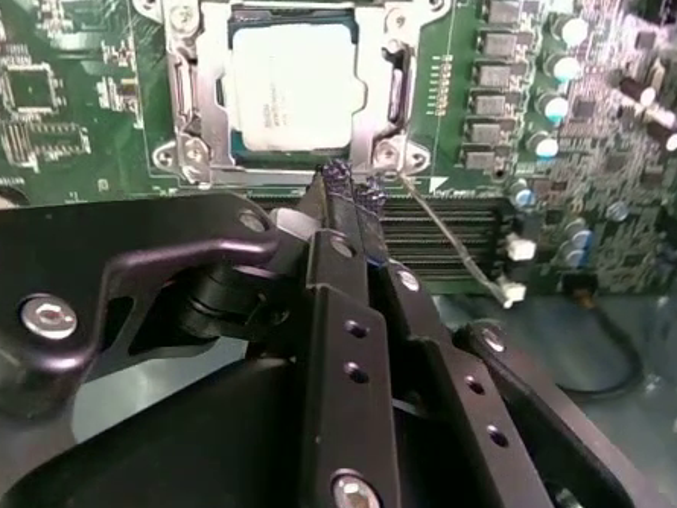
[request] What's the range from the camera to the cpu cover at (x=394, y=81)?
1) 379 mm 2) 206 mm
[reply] 2) 206 mm
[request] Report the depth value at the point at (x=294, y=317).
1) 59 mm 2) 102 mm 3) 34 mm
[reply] 2) 102 mm
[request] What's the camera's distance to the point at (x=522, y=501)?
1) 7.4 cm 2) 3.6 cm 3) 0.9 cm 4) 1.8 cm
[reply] 1) 7.4 cm
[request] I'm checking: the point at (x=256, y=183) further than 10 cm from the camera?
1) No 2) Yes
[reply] 2) Yes
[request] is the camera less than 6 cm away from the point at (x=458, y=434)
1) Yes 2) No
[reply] 2) No
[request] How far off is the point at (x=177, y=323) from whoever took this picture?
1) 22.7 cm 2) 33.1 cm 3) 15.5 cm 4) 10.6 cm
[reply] 4) 10.6 cm
